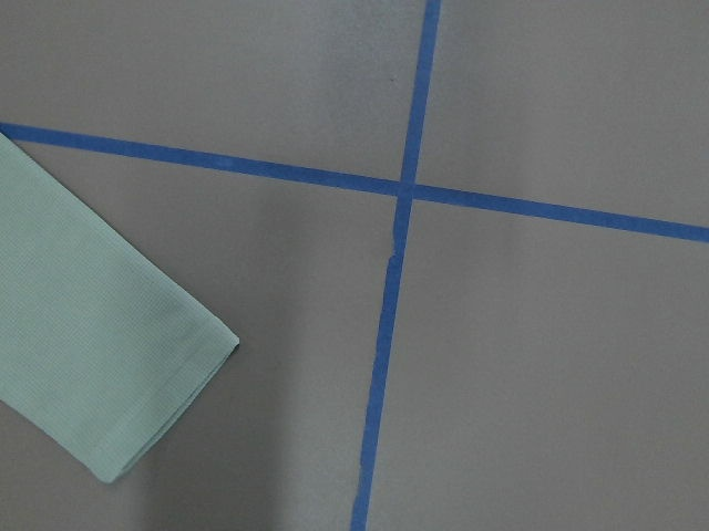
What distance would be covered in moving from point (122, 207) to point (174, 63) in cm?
10.1

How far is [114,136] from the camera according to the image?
33.5 centimetres

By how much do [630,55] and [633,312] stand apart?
0.174 metres

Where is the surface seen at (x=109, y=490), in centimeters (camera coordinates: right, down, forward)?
(-16.0, 14.7, 33.1)

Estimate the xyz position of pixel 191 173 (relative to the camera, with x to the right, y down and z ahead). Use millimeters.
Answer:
(-108, -60, 336)

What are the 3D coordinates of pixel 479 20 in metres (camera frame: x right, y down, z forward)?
(0.082, -0.163, 0.343)

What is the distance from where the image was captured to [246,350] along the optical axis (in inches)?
13.19

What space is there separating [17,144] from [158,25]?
0.121 metres

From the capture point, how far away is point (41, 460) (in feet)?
1.082

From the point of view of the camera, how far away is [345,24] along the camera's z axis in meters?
0.340

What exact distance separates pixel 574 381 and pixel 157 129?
32.2 cm

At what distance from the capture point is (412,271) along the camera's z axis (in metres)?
0.339

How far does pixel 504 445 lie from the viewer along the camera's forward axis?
0.339 metres

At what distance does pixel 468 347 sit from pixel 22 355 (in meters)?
0.290

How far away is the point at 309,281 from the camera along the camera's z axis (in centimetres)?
33.7

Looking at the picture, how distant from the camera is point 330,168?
13.31 inches

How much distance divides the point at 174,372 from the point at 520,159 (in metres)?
0.267

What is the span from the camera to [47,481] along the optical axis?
0.330 metres
